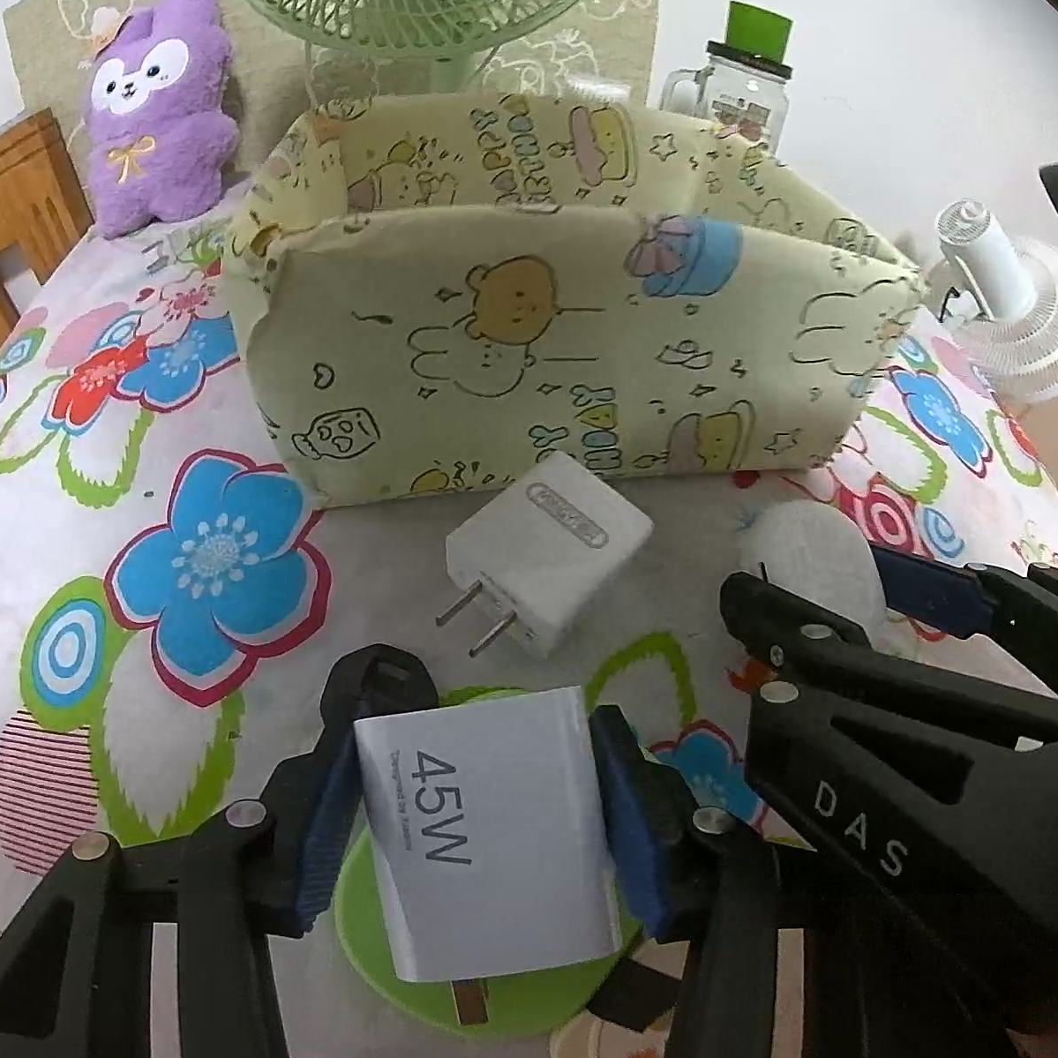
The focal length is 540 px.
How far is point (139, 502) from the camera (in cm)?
18.2
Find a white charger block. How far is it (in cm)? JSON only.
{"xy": [494, 873], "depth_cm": 8.7}
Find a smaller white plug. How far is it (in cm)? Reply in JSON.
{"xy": [548, 542], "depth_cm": 14.6}
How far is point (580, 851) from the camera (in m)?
0.087
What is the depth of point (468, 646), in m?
0.157
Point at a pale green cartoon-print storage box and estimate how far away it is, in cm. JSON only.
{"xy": [465, 287], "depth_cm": 10.4}
